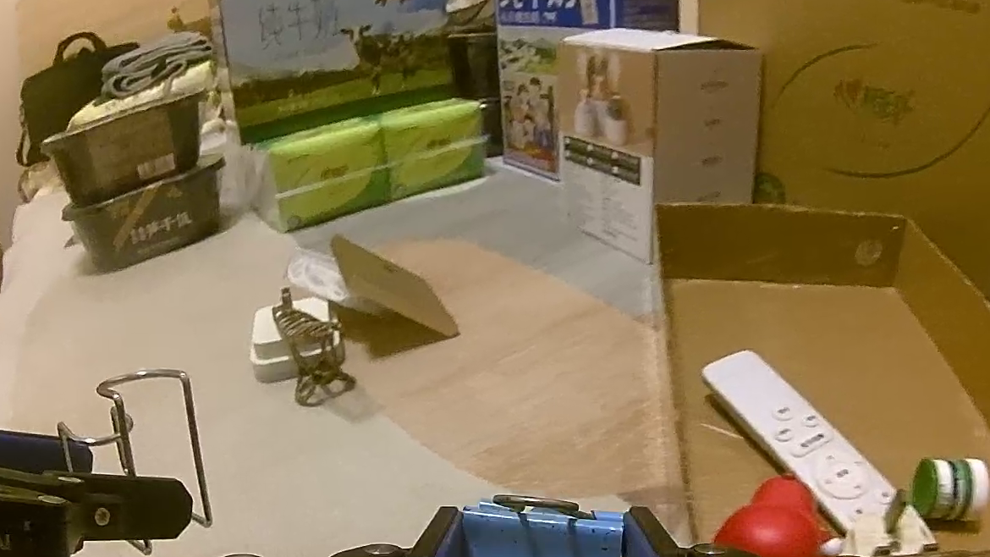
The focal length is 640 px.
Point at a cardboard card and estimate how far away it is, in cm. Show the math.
Pixel: (373, 278)
Edge pixels: (335, 259), (455, 320)
Apparent size = √((455 - 335)² + (320 - 259)²) = 135 px
Actual size ≈ 9.5 cm
Distance from the camera = focal length × actual size / apparent size = 640 × 9.5 / 135 = 45.0 cm
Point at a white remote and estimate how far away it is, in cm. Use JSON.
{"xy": [852, 493], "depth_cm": 27.4}
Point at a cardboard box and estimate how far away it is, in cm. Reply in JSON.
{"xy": [660, 118], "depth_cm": 45.7}
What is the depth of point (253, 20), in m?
0.55
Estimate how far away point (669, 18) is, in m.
0.57
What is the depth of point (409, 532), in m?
0.29
